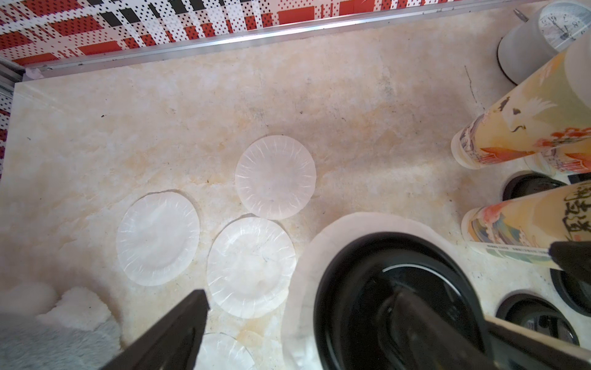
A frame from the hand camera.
farther from camera: the spot at pixel (112, 230) than the spot at pixel (544, 254)?
A: Yes
B: No
A
Which one is farther, camera-wise: the spot at pixel (447, 113) or the spot at pixel (194, 252)?
A: the spot at pixel (447, 113)
B: the spot at pixel (194, 252)
A
Looking at this photo, what's the depth of the spot at pixel (339, 137)?
A: 534 mm
B: 323 mm
C: 881 mm
B
I want the one farther from the camera, the spot at pixel (489, 16) or the spot at pixel (357, 190).
A: the spot at pixel (357, 190)
B: the spot at pixel (489, 16)
B
how far is it the spot at pixel (194, 252) to the spot at pixel (339, 137)
A: 150 mm
B: 258 mm
C: 445 mm
D: 87 mm
B
